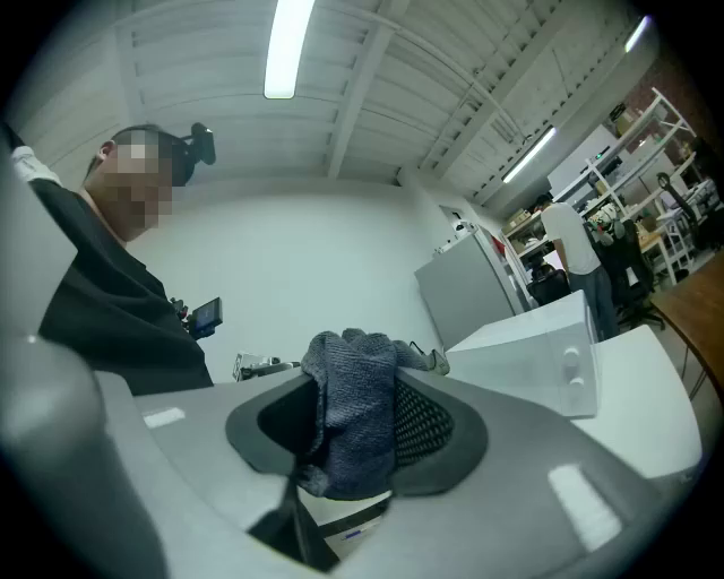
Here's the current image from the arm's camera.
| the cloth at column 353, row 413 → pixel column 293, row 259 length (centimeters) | 112.5 |
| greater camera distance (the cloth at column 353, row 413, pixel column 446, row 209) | pixel column 446, row 209 |
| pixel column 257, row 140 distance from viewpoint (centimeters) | 105.0 |
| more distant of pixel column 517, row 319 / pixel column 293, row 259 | pixel column 293, row 259 |
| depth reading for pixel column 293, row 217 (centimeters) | 122.1 |
